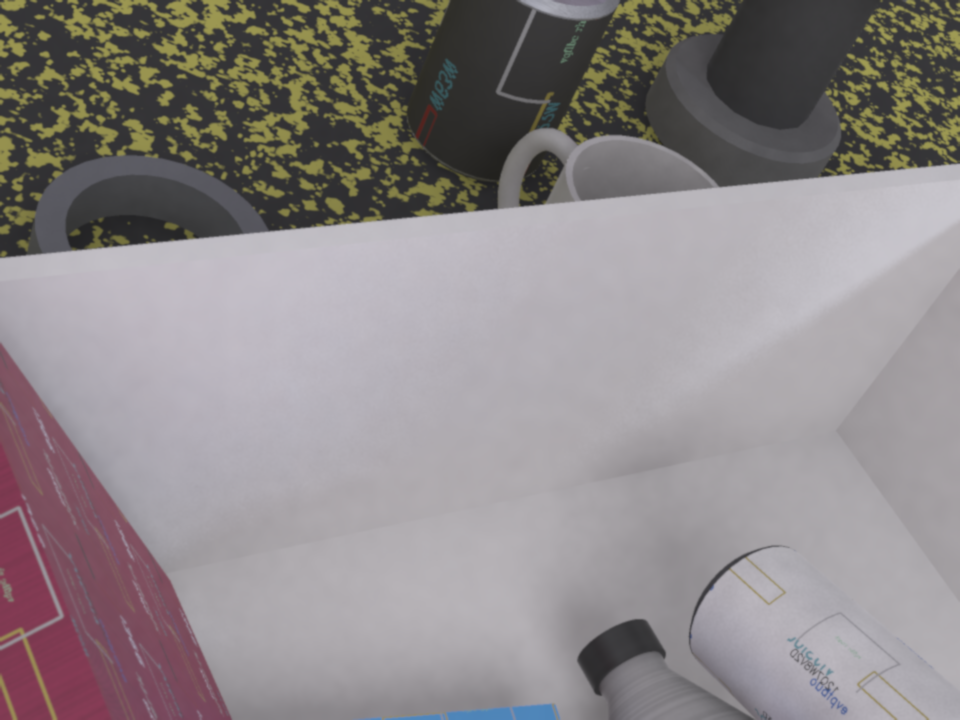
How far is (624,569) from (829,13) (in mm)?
323

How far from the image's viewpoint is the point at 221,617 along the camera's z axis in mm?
601

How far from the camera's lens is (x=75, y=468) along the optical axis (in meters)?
0.443

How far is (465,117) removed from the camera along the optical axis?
2.626 ft

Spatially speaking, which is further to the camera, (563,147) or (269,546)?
(563,147)

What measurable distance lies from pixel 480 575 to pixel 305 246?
204 millimetres

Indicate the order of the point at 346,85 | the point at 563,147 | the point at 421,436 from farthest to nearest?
the point at 346,85
the point at 563,147
the point at 421,436

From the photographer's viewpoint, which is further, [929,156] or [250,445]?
[929,156]

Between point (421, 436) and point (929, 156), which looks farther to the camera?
point (929, 156)

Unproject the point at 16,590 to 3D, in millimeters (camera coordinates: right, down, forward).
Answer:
(-89, 44, 321)

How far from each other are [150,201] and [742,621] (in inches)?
12.69

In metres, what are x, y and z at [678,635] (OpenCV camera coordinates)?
(0.080, 0.111, 0.670)

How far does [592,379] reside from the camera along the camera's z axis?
0.641 m

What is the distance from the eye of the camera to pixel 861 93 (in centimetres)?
101.6

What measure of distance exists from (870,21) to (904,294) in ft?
1.397

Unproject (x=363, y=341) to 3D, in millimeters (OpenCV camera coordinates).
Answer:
(-38, -6, 549)

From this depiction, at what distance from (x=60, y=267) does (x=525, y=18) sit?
35.3 cm

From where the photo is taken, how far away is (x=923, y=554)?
75.2 centimetres

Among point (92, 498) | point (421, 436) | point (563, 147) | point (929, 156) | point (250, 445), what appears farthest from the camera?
point (929, 156)

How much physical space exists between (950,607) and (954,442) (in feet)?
0.240

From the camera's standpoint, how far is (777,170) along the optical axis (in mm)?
881

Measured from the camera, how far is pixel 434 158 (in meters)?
0.824

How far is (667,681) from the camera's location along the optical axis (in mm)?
587
